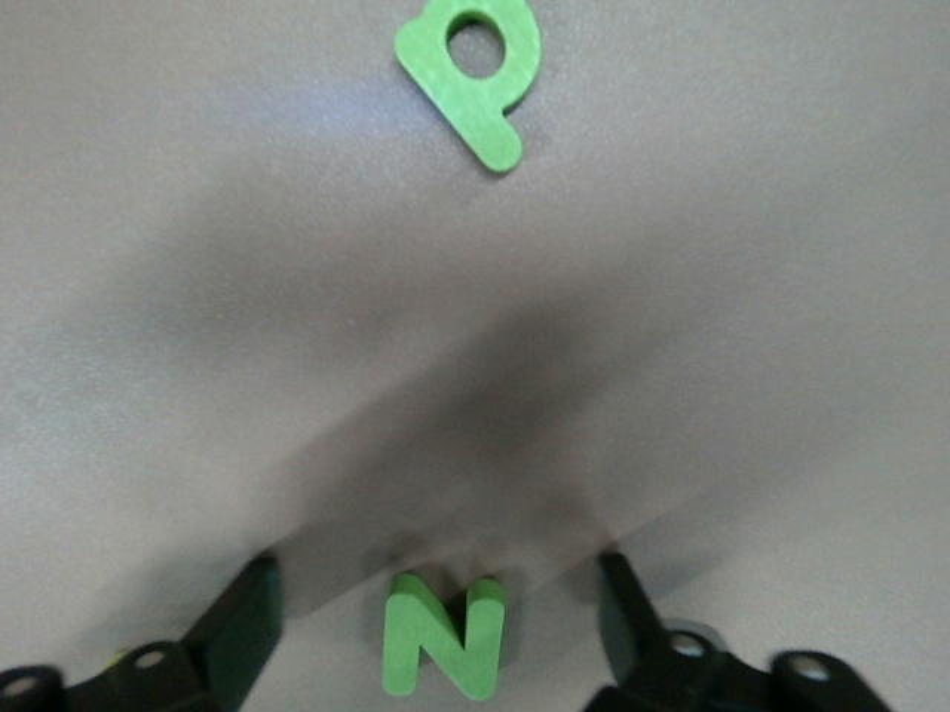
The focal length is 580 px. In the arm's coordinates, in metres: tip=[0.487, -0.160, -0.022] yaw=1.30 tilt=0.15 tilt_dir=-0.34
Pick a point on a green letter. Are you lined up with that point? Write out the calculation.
Green letter: at (417, 619)
Going straight down, the gripper lands at: (440, 567)
Error right in the picture ~ -0.004 m
Error up in the picture ~ 0.003 m
Picture right, in the arm's axes = (cos(yaw), sin(yaw)) = (cos(1.30), sin(1.30)) = (0.267, 0.964)
Picture up, in the arm's axes = (-sin(yaw), cos(yaw)) = (-0.964, 0.267)
Move = error right * picture right + error up * picture up = -0.004 * (0.267, 0.964) + 0.003 * (-0.964, 0.267) = (-0.004, -0.003) m
Target = tip + move = (0.487, -0.160) + (-0.004, -0.003) = (0.483, -0.163) m
Length of the move = sqrt((-0.004)**2 + (-0.003)**2) = 0.005 m
Lined up (within 0.02 m)? 0.005 < 0.02, so yes
